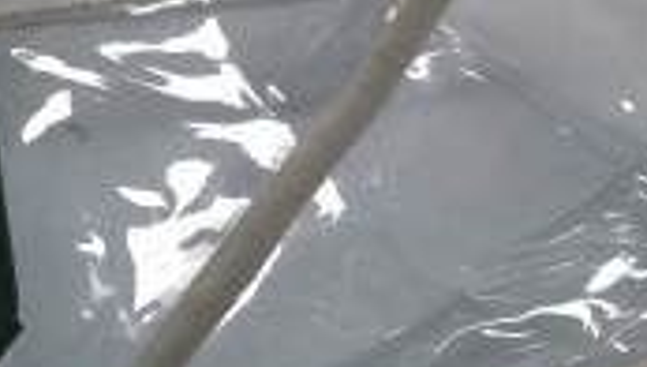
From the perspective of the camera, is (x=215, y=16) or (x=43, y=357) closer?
(x=43, y=357)

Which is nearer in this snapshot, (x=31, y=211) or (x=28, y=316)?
(x=28, y=316)

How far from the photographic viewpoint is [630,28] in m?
0.40

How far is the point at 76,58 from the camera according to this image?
0.980 feet

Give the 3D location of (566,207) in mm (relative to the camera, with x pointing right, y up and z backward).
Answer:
(76, -7, -254)

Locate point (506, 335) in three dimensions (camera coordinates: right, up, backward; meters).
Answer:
(0.046, -0.038, -0.204)

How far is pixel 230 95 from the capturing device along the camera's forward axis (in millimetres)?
288

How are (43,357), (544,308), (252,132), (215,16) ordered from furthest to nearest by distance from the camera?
1. (215,16)
2. (252,132)
3. (544,308)
4. (43,357)

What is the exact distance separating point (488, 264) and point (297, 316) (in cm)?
5.8

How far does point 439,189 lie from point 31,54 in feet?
0.52

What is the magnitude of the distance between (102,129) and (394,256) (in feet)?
0.35

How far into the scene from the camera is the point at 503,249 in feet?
0.77

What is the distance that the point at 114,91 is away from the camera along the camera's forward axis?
283mm

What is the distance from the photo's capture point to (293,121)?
27.9 cm

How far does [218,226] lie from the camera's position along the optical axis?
23.0cm

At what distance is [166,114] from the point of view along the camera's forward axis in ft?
0.90

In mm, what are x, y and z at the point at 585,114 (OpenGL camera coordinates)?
(101, 27, -313)

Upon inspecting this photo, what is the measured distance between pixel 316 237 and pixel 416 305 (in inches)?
1.39

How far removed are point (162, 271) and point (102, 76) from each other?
0.343ft

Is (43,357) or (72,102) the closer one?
(43,357)

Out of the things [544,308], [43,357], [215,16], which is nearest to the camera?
[43,357]

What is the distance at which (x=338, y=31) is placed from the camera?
34.7 centimetres

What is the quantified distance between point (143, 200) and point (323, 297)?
0.06 meters
